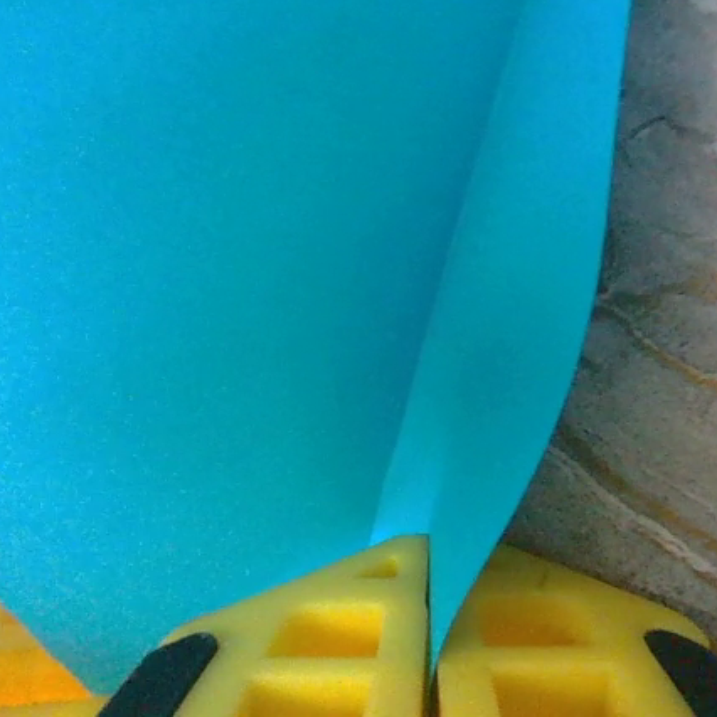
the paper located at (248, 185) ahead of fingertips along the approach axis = 0.8 centimetres
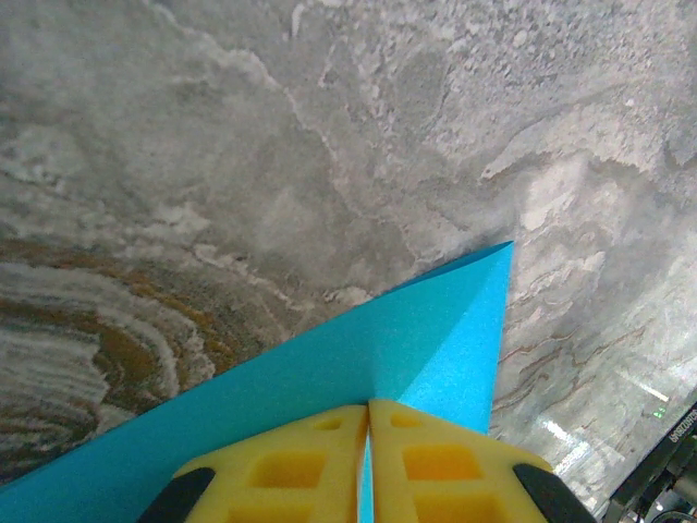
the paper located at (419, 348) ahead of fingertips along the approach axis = 0.6 centimetres
